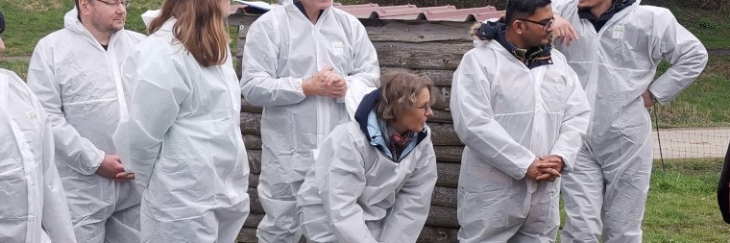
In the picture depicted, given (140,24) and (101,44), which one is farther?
(140,24)

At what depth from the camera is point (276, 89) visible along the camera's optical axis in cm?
479

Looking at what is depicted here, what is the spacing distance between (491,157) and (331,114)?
901 millimetres

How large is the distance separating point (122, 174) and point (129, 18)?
19.2 metres

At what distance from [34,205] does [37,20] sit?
66.2ft

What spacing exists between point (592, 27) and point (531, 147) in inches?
37.9

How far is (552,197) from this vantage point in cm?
462

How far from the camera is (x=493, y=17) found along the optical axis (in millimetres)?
6222

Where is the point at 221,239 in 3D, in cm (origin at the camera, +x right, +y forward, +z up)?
(-62, 421, -51)

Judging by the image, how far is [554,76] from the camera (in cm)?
467

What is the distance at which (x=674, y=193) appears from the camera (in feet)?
30.9

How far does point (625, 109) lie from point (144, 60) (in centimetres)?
251

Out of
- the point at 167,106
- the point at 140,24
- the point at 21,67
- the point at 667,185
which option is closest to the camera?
the point at 167,106

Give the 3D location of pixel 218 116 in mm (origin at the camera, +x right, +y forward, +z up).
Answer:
(-608, 4074, 20)

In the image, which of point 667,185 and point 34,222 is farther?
point 667,185

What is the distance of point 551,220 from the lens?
464cm

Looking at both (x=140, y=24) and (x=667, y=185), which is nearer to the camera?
(x=667, y=185)

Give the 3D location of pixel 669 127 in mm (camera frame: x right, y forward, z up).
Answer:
(4653, 14799, -88)

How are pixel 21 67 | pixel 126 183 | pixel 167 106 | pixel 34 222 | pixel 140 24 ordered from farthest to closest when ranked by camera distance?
pixel 140 24 > pixel 21 67 > pixel 126 183 > pixel 167 106 > pixel 34 222

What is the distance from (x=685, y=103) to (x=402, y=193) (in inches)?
565

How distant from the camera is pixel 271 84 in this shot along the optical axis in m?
4.80

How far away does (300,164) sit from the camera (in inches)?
193

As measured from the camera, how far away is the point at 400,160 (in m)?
4.36
